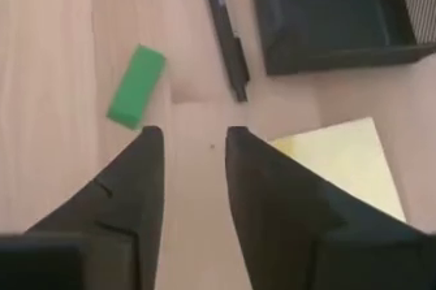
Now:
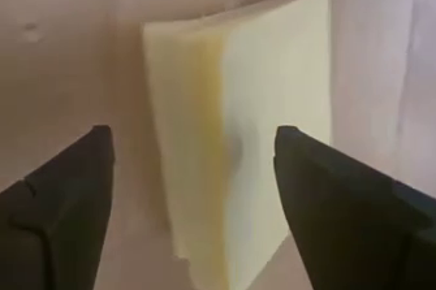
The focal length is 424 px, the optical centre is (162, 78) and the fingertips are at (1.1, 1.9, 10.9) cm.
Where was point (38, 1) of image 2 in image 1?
[215, 135]
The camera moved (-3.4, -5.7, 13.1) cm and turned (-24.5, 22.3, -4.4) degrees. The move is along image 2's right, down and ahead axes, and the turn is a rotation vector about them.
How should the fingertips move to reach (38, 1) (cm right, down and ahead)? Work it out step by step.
Match in image 1: (215, 135)
Lens distortion: small
With the camera's turn undone = (215, 135) rotated by (24.5, -22.3, 4.4) degrees = (46, -56)
Disparity in y = -56 − 1 = -57 px
Pixels from centre = -56 − 78 = -134 px
Depth = (focal length × move down − pixels from centre × move ahead) / disparity = (424 × (-5.7) − (-134) × 13.1) / (-57) = (-2416.8 − (-1755.4)) / (-57) = -661.4 / (-57) = 11.6 cm
Right of the camera = (x − centre x) × depth / focal length = (38 − 162) × 11.6 / 424 = -3.4 cm
Down from the camera = (y − centre y) × depth / focal length = (1 − 78) × 11.6 / 424 = -2.1 cm
From the fingertips = (right, down, depth) − fingertips = (-3.4, -2.1, 11.6) − (1.1, 1.9, 10.9) = (-4.5, -4.0, 0.7) cm
If I closed now, would that point be between the fingertips? no
